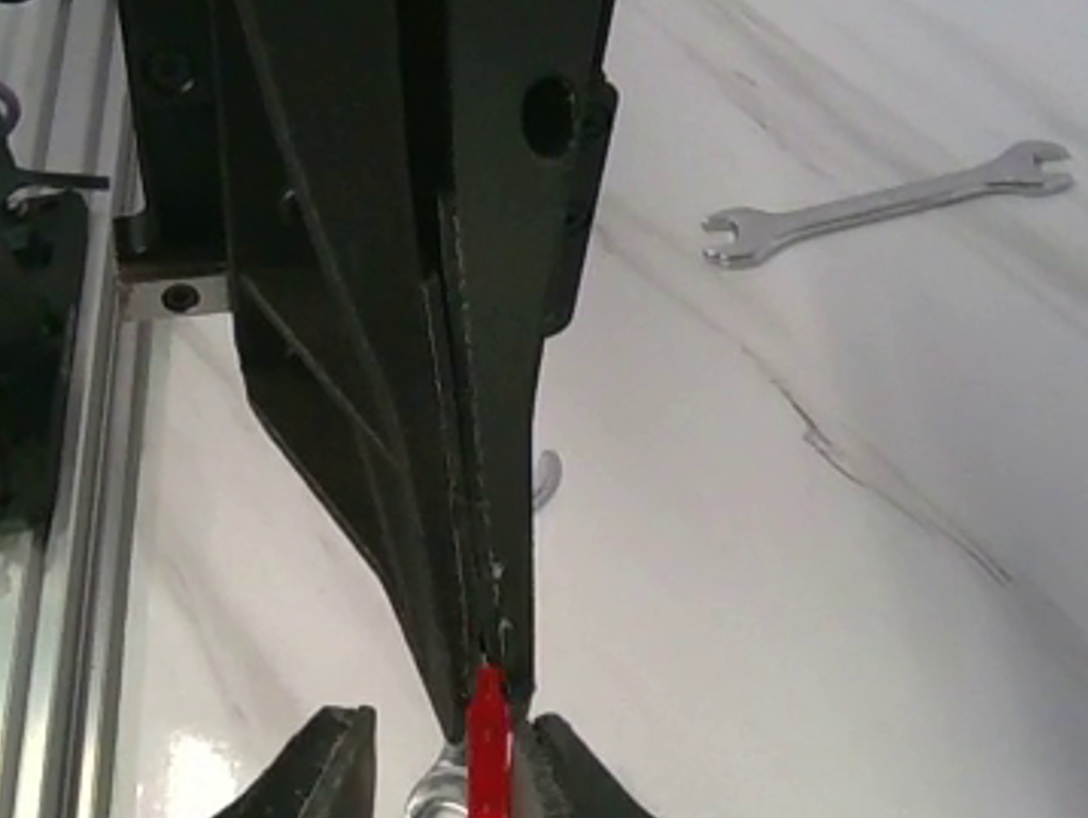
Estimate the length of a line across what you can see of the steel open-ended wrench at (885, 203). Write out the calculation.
Physical size ≈ 14.3 cm
Opposite edges: (715, 243), (1047, 167)
Apparent size = √((1047 - 715)² + (243 - 167)²) = 341 px
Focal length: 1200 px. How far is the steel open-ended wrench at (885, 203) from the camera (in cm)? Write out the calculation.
Distance from the camera = focal length × physical size / apparent size = 1200 × 14.3 / 341 = 50.3 cm
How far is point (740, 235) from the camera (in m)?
0.516
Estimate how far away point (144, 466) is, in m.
0.516
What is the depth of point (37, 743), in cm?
45.3
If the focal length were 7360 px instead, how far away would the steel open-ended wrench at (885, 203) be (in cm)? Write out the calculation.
Distance from the camera = focal length × physical size / apparent size = 7360 × 14.3 / 341 = 308.6 cm
